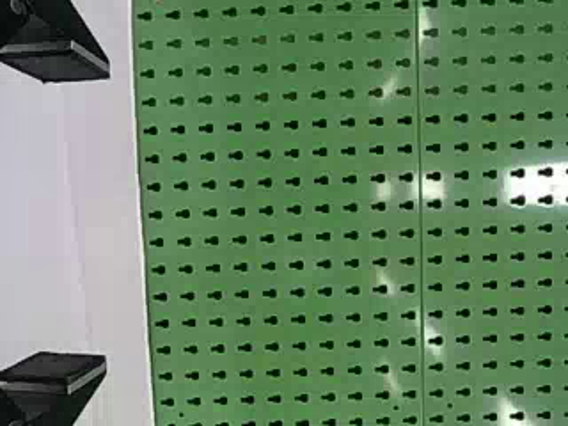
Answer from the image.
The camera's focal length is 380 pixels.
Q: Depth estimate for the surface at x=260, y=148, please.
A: about 0.627 meters
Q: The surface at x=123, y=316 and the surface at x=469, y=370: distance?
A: about 0.581 meters
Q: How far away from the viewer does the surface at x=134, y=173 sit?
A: about 0.623 meters
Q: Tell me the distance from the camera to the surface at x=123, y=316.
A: about 0.634 meters
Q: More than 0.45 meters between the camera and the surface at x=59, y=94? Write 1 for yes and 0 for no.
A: 1
